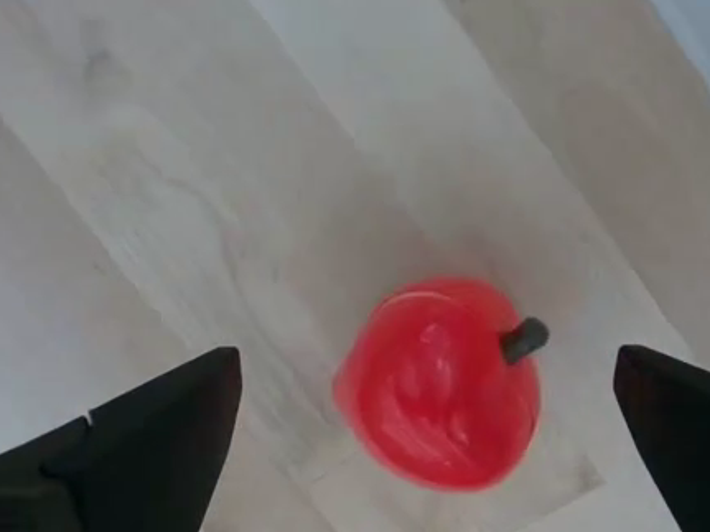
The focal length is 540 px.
Q1. what is distance of the spot at x=341, y=485 to the camera
A rough figure will do.
A1. Its depth is about 19 cm.

Q2. what is distance of the spot at x=590, y=450 to the camera
A rough figure will do.
A2. Its depth is about 17 cm.

Q3. what is distance of the spot at x=201, y=465 to the camera
A rough figure will do.
A3. Its depth is about 9 cm.

Q4. what is distance of the spot at x=455, y=15 to the camera
A rough figure will do.
A4. Its depth is about 16 cm.

